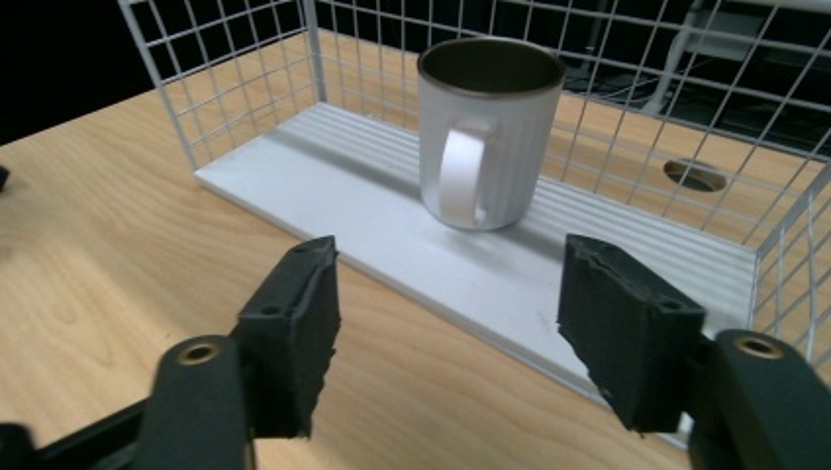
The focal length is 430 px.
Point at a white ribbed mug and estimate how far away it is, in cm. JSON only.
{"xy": [487, 134], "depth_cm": 22.2}
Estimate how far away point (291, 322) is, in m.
0.068
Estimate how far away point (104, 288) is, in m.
0.278
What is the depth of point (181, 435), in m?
0.049
